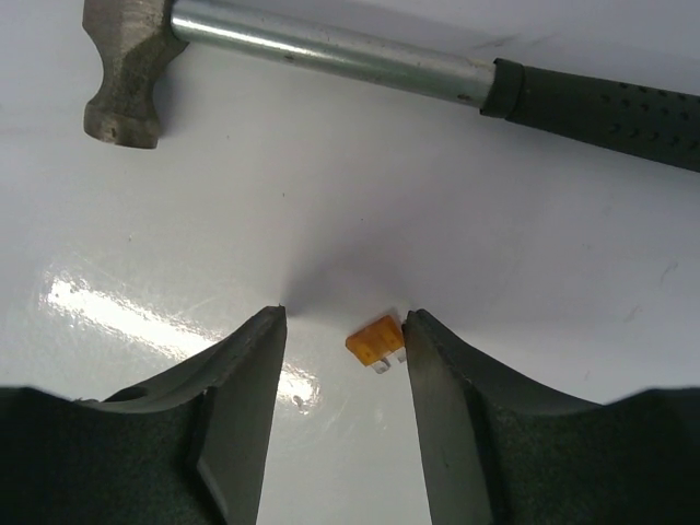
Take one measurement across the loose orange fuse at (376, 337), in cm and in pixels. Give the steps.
Physical size ≈ 1.5 cm
Endpoints: (367, 323), (389, 359)
Apparent size = √((389 − 367)² + (359 − 323)²) = 42 px
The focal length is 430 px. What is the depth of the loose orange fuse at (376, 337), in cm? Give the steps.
Depth = focal length × physical size ÷ apparent size = 430 × 1.5 ÷ 42 = 15.4 cm
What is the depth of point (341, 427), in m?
0.170
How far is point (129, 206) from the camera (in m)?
0.146
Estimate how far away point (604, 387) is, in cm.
15.4
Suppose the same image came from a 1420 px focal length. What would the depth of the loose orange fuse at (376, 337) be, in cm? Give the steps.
Depth = focal length × physical size ÷ apparent size = 1420 × 1.5 ÷ 42 = 50.7 cm
